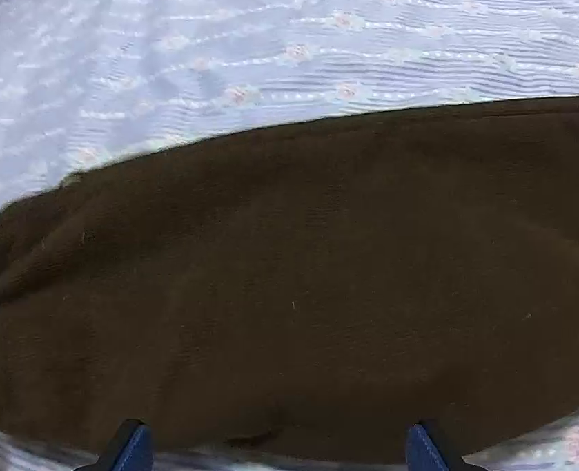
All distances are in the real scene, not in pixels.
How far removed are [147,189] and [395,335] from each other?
0.485ft

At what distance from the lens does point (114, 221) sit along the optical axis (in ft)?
0.721

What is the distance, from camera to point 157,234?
22.4 centimetres

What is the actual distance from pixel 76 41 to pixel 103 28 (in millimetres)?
41

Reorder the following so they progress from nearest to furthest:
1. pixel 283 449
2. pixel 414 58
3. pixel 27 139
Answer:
pixel 283 449
pixel 414 58
pixel 27 139

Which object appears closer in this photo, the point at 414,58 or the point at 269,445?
the point at 269,445

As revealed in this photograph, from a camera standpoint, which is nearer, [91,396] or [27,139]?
[91,396]

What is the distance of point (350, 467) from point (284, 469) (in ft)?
0.106

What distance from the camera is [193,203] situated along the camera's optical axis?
225 mm

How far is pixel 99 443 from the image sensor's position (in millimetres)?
184

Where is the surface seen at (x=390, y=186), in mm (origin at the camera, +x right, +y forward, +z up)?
(52, 217, 26)

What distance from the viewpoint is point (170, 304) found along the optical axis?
20.7 centimetres

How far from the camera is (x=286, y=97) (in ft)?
1.044

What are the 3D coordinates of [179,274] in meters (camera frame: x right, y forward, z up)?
(-0.056, 0.214, -0.019)

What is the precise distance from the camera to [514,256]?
0.619ft

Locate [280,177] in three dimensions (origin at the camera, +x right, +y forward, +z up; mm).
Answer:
(-5, 226, 31)

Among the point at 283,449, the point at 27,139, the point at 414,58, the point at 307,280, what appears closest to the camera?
the point at 283,449

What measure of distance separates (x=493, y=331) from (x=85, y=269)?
21.2 centimetres

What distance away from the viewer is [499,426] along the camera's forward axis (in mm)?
156

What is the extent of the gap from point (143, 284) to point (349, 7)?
0.328 metres

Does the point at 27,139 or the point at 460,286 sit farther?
the point at 27,139

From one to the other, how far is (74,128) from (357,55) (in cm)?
26.2

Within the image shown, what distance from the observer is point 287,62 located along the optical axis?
341 millimetres
